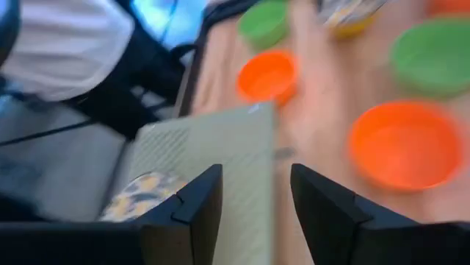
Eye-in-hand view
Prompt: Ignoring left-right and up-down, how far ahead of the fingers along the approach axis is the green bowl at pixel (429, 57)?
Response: 280 mm.

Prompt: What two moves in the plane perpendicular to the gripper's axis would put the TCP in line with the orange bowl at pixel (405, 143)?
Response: 218 mm to the right / 65 mm down.

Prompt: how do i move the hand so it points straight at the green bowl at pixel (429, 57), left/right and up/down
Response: 282 mm to the right / 43 mm up.

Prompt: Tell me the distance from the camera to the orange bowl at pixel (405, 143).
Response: 319 mm.

